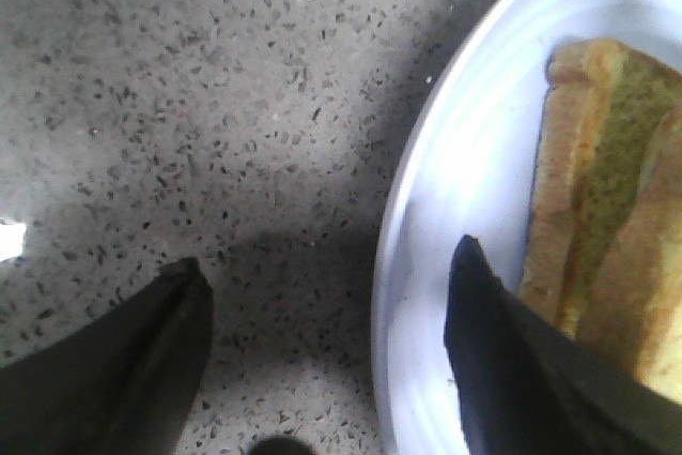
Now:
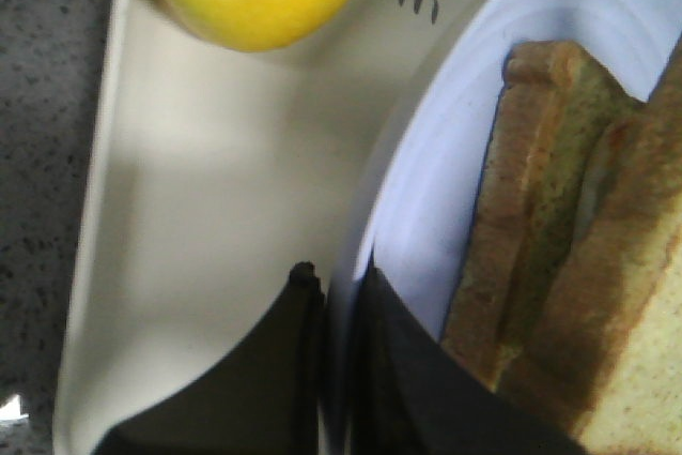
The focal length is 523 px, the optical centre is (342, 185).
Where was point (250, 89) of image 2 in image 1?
out of view
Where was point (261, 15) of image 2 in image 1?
out of view
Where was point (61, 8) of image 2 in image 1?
out of view
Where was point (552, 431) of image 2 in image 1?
on the gripper
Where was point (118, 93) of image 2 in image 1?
out of view
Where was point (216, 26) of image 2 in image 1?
out of view
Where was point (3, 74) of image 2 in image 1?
out of view
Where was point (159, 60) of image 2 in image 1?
out of view
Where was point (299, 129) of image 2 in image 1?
out of view
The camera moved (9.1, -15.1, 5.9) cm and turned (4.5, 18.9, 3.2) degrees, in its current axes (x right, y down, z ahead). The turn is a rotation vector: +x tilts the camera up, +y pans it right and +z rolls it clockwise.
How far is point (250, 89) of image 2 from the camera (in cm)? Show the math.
Match in image 1: out of view, so can't triangulate
Estimated depth ~ 17.8 cm
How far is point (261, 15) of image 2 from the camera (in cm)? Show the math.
Match in image 1: out of view, so can't triangulate
Estimated depth ~ 13.7 cm
